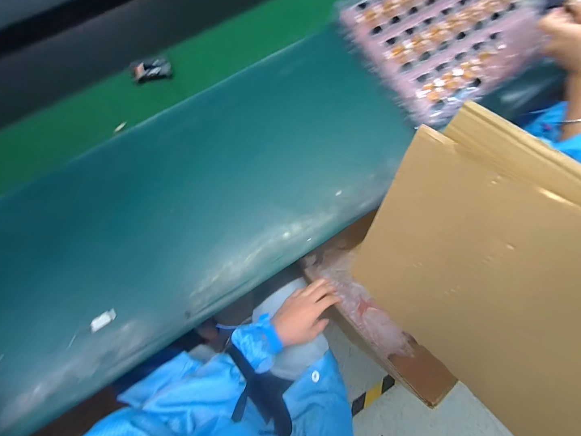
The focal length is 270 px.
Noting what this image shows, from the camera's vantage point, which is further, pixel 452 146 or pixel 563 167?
pixel 452 146

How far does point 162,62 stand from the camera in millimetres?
511

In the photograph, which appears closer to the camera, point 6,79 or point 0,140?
point 0,140

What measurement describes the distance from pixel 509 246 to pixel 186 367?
584mm

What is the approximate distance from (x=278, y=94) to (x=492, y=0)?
1.537ft

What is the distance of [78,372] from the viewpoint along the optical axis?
39.7cm

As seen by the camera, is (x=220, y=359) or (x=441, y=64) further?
(x=441, y=64)

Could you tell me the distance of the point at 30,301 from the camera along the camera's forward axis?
1.489ft

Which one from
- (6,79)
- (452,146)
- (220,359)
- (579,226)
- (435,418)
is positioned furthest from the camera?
(435,418)

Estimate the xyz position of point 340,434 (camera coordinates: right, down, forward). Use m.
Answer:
(0.094, 0.407, 0.500)

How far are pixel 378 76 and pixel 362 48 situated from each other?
2.40 inches

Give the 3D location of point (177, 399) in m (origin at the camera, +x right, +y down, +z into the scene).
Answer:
(-0.166, 0.265, 0.386)

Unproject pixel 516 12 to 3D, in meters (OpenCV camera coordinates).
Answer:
(0.441, -0.401, 0.531)

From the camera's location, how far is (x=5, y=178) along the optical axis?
574 mm

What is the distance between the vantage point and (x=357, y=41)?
0.50m

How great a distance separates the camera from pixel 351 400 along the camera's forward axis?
1.01 meters

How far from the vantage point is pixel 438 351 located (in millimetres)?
414

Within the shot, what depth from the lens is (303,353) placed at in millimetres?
563

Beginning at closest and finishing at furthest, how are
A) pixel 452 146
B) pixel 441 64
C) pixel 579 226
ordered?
pixel 579 226, pixel 452 146, pixel 441 64

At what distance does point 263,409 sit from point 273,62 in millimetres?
643

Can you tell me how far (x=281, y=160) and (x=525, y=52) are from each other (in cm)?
50.9

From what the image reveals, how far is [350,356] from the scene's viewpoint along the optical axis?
1038 mm

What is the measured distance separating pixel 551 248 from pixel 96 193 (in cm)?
64.3
